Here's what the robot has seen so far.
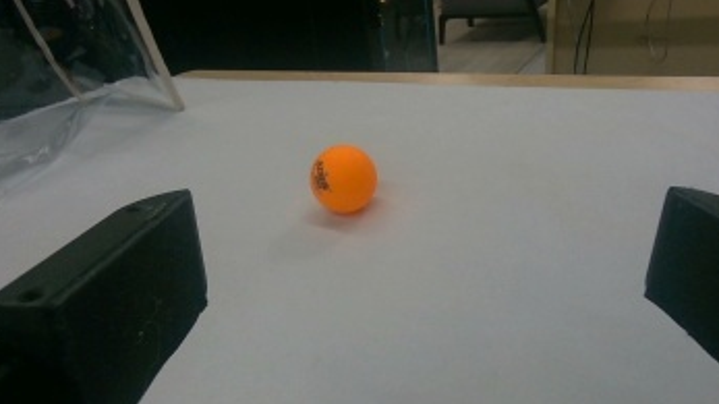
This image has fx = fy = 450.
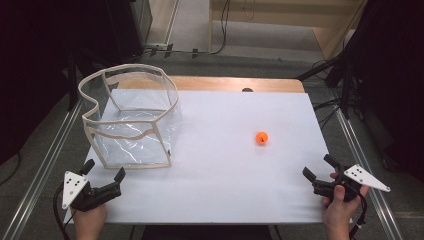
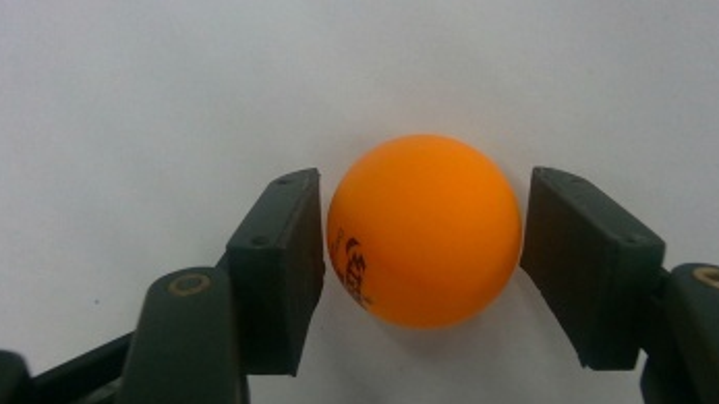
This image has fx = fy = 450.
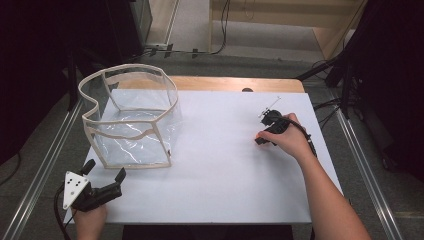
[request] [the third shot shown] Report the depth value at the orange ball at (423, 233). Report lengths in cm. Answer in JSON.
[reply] {"result_cm": 8.2}
